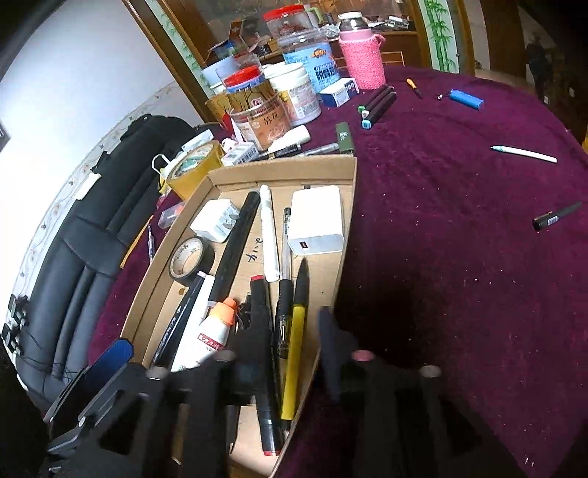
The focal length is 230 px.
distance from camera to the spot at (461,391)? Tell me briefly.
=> The spot at (461,391) has a depth from the camera of 9.6 centimeters.
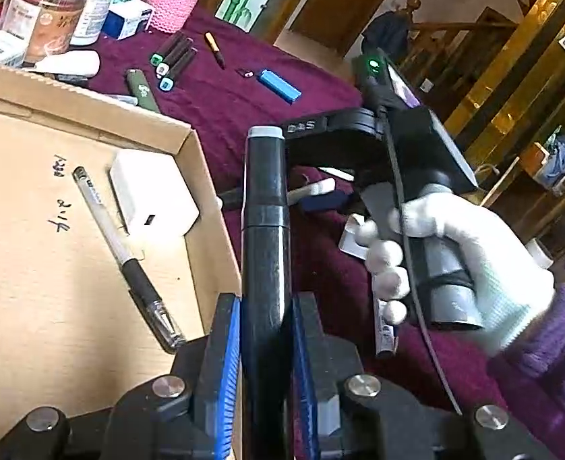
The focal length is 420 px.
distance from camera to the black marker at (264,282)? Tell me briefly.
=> The black marker at (264,282) has a depth from the camera of 11.5 centimeters.
